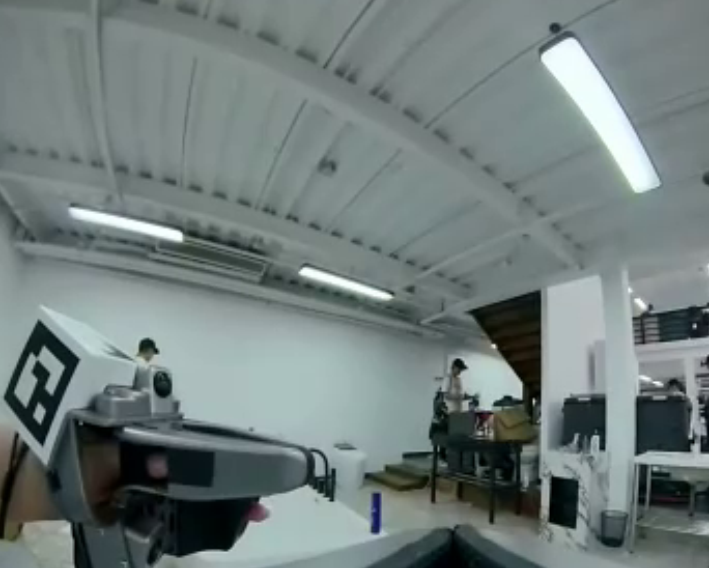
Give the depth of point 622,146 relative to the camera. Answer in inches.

Approximately 58.5 in

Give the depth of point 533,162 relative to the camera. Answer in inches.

Approximately 90.4 in

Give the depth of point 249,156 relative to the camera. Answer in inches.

Approximately 113.1 in

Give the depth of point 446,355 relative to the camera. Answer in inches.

Approximately 241.3 in

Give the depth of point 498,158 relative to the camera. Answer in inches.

Approximately 93.6 in

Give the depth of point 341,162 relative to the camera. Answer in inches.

Approximately 110.3 in

